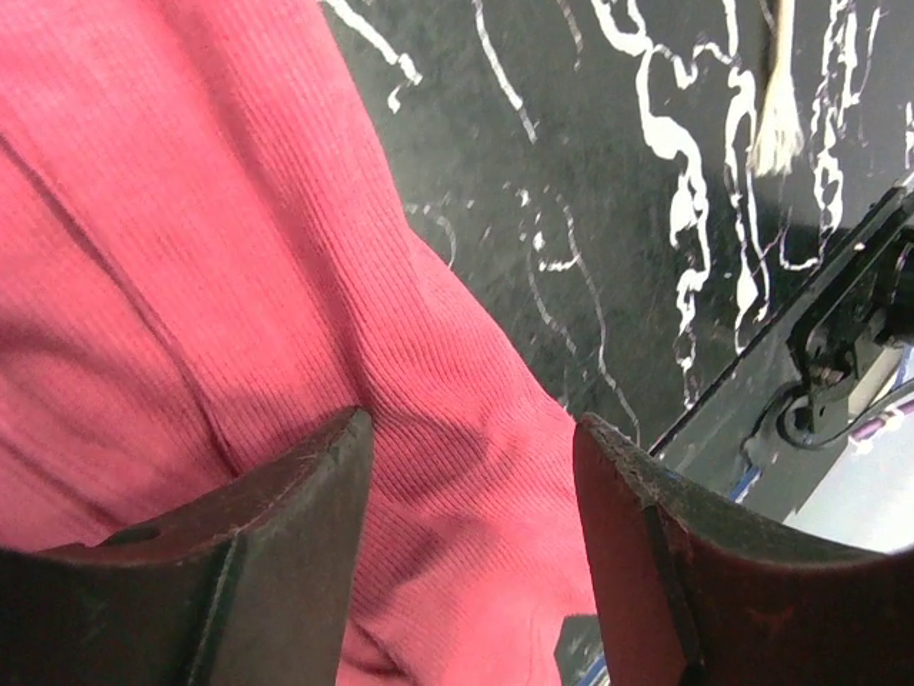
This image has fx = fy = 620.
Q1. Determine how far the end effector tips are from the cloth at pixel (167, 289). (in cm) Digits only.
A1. 7.2

